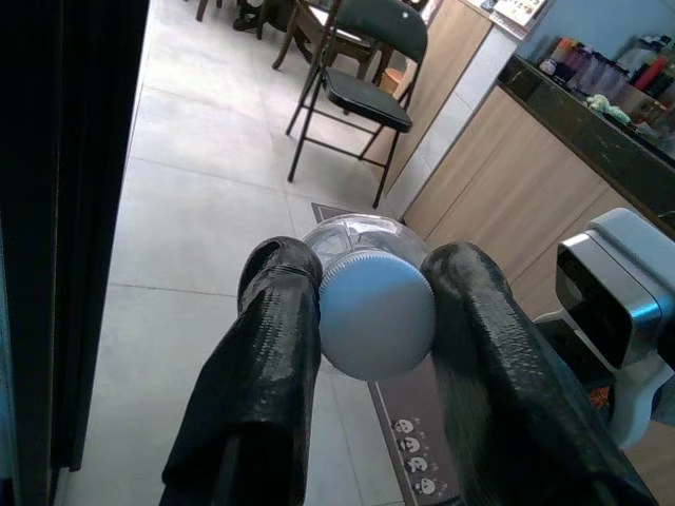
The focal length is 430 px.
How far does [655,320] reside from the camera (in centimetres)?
14.3

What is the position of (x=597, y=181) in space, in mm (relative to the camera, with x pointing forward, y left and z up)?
(1057, -634, 173)

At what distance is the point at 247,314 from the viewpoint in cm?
7.4

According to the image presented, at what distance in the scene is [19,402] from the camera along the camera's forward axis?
17.01 inches

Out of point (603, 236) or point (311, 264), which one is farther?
point (603, 236)

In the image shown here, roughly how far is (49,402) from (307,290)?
20.29 inches

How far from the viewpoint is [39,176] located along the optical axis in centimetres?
27.5

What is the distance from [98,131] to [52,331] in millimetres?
200

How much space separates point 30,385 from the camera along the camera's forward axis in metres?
0.419

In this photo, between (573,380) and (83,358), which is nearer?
(573,380)

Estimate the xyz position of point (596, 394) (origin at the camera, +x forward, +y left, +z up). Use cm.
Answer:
(18.4, -11.0, -6.3)

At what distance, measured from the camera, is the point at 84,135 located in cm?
30.2

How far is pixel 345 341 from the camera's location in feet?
0.304

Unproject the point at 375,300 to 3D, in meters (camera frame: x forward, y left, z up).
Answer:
(0.094, -0.007, -0.011)

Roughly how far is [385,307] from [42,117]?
0.263 m

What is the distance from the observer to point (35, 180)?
27.6 centimetres

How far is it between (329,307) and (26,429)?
556 mm

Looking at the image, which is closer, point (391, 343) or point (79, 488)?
point (391, 343)

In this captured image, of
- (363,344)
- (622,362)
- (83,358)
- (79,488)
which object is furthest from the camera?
(79,488)

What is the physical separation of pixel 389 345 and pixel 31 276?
1.131ft

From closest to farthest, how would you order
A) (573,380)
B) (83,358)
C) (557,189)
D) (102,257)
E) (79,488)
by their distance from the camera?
(573,380) < (102,257) < (83,358) < (79,488) < (557,189)

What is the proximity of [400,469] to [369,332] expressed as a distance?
1.056 meters

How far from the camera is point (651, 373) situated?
0.166 metres
